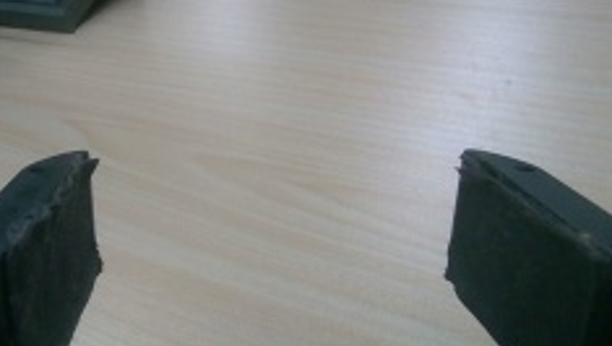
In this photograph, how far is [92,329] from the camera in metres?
0.181

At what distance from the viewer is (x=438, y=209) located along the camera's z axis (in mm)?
231

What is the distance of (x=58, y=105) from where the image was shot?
0.304 m

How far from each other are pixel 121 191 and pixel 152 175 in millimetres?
16

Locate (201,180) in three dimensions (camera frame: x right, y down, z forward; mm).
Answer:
(-46, 3, 247)

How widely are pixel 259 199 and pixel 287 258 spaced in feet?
0.122

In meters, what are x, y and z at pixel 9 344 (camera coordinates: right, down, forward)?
(-0.036, 0.021, 0.065)

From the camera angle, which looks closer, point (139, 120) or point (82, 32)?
point (139, 120)

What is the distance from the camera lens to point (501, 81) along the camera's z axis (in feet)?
1.035

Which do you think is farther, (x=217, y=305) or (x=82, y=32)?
(x=82, y=32)

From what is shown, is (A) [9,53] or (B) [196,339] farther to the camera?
(A) [9,53]

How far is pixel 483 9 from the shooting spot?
0.401 m

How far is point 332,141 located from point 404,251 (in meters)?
0.076

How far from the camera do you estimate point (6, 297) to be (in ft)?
0.206

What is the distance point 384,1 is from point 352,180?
8.64 inches

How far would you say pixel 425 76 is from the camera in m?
0.321

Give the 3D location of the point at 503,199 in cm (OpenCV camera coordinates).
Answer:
(2.8, 0.4, 8.8)

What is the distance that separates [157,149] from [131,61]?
4.29 inches

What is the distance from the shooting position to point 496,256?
9.1 centimetres

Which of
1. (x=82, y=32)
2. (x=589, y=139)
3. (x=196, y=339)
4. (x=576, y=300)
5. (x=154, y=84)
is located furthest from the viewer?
(x=82, y=32)

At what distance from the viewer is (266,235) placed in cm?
21.8

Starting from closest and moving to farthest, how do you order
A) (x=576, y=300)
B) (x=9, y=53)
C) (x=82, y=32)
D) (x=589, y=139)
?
(x=576, y=300)
(x=589, y=139)
(x=9, y=53)
(x=82, y=32)
